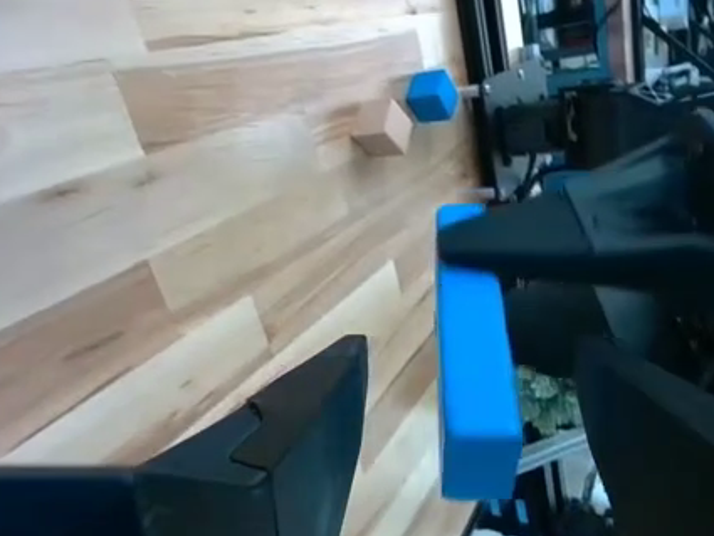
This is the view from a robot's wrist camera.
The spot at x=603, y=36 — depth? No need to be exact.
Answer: 131 centimetres
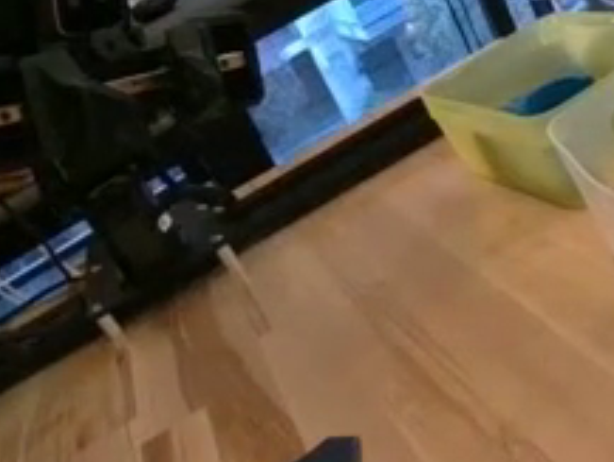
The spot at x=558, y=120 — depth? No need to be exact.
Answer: 50 centimetres
